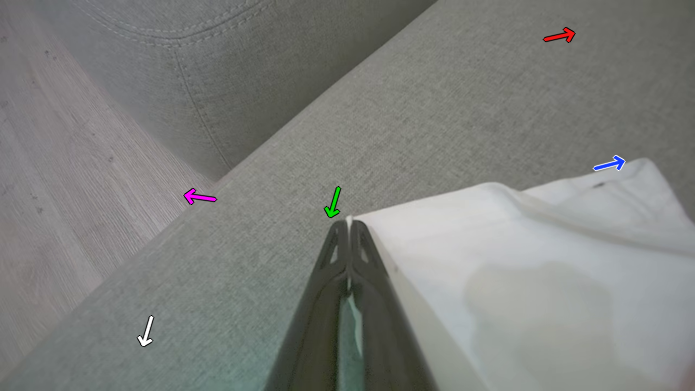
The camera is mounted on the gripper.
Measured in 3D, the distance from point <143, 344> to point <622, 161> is 0.21 metres.
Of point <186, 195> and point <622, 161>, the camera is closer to point <622, 161>.
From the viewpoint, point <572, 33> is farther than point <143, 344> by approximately 0.03 metres.
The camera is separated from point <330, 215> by 0.11 metres.
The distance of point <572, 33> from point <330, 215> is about 0.16 metres.
